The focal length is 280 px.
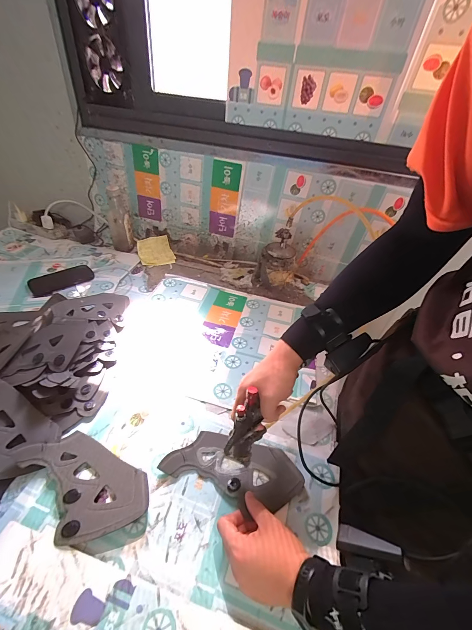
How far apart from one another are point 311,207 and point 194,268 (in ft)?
1.327

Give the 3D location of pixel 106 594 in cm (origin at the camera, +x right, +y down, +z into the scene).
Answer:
(-16.3, 35.3, 32.3)

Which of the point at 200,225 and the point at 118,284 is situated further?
the point at 200,225

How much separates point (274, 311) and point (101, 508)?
59.3 centimetres

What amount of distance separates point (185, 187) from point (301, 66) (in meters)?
0.419

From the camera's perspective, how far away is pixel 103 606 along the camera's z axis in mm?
315

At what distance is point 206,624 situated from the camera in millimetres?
316

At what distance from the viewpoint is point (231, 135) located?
30.94 inches

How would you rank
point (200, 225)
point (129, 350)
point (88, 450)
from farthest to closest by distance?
point (200, 225)
point (129, 350)
point (88, 450)

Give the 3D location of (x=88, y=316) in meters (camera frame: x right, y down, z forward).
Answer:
(-0.350, 0.006, 0.636)

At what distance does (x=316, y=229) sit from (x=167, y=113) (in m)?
0.535

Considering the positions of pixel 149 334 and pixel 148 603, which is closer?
pixel 148 603

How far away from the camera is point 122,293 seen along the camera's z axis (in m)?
0.784

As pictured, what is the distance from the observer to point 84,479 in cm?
42.0

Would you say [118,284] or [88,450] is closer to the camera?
[88,450]

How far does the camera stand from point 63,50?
0.713 metres

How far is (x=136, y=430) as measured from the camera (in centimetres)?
49.2

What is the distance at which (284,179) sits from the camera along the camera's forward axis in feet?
2.681

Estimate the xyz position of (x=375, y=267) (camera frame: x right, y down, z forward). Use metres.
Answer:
(0.196, -0.065, 0.406)

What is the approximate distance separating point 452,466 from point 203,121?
895mm

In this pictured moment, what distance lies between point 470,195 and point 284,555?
17.31 inches

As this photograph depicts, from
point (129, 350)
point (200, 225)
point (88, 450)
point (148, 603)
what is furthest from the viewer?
point (200, 225)

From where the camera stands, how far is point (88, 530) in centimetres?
36.0
